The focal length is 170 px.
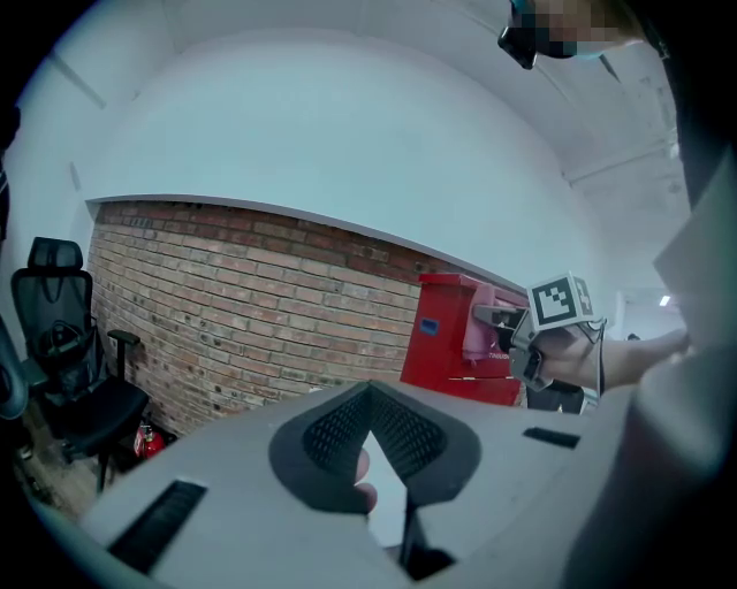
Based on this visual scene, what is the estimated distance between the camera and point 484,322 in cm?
28.1

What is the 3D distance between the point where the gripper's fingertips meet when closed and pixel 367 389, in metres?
0.013

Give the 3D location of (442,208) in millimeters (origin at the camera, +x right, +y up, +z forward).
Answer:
(308, 350, 632)

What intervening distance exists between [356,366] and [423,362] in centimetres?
40.8

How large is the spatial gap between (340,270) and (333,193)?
0.302 m

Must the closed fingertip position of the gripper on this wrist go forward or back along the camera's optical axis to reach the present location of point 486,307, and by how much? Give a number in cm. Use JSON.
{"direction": "forward", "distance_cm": 16.5}

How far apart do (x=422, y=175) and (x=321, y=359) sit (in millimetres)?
874

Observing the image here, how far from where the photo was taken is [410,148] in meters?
0.584

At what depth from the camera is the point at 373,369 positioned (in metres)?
0.757

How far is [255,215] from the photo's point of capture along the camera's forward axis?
63.1 centimetres

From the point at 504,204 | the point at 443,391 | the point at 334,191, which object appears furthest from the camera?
the point at 504,204

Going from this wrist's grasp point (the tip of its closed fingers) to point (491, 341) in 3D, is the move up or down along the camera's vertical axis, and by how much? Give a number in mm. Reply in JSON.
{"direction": "down", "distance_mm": 37}

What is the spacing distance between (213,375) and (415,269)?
1073 mm

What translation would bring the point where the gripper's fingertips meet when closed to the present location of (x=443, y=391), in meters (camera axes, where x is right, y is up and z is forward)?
(0.161, -0.160, 0.225)

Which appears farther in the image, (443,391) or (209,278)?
(209,278)

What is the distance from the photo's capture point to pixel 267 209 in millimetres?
567

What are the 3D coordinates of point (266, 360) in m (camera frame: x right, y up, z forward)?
(-0.431, -0.284, 0.663)

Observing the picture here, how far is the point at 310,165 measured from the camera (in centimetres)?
51.8

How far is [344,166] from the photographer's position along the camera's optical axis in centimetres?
54.2

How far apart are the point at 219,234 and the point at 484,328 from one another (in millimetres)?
979

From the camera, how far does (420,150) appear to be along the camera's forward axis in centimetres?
59.4

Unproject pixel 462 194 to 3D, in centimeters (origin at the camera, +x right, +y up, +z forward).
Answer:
(42.0, 44.0, 64.8)

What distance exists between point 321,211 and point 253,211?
0.350 meters

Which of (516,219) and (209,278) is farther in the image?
(516,219)

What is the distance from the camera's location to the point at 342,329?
0.725m

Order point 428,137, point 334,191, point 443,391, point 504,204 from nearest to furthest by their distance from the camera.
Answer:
point 443,391
point 334,191
point 428,137
point 504,204
